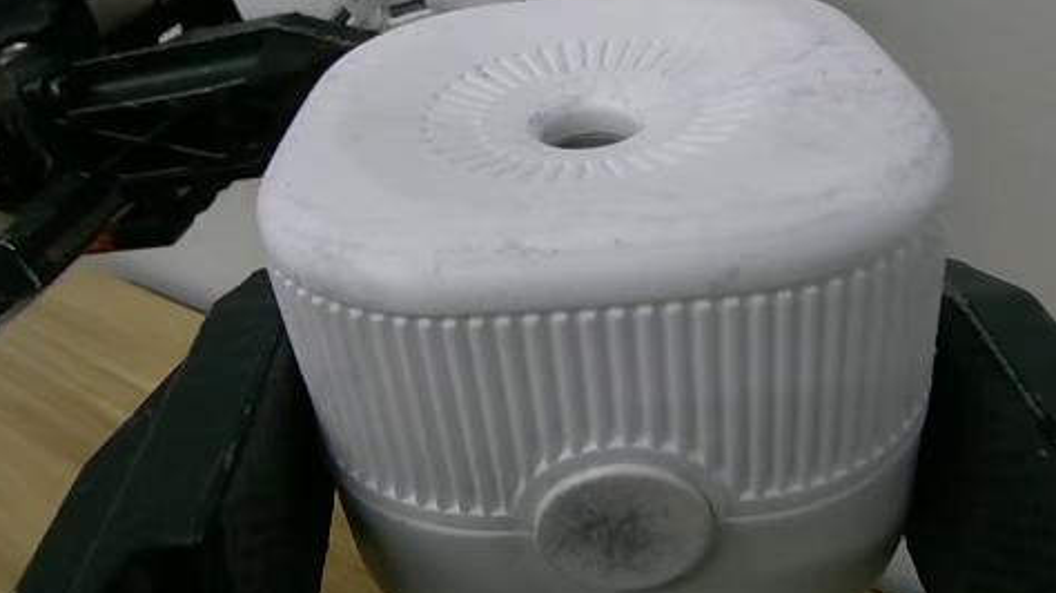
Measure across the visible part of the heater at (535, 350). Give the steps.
Actual span ≈ 5.1 cm
Endpoints: (292, 350), (934, 350)
Apparent span = 934 − 292 = 642 px
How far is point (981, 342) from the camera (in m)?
0.071
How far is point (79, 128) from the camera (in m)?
0.174
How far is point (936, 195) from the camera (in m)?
0.063
